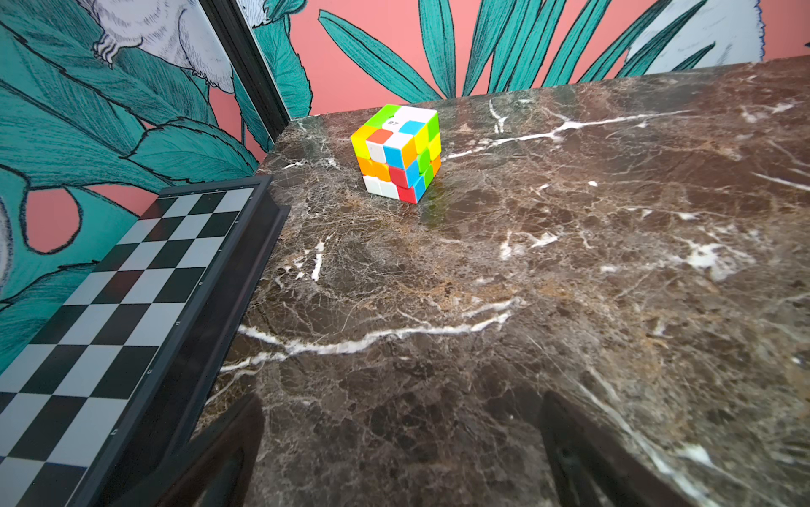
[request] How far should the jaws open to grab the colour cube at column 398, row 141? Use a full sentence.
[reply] Edge to edge, the colour cube at column 398, row 141 spans 0.078 m.
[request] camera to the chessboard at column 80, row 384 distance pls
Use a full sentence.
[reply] The picture puts the chessboard at column 80, row 384 at a depth of 0.162 m.
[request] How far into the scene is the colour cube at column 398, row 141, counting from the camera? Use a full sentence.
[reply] From the lens, the colour cube at column 398, row 141 is about 0.224 m away.
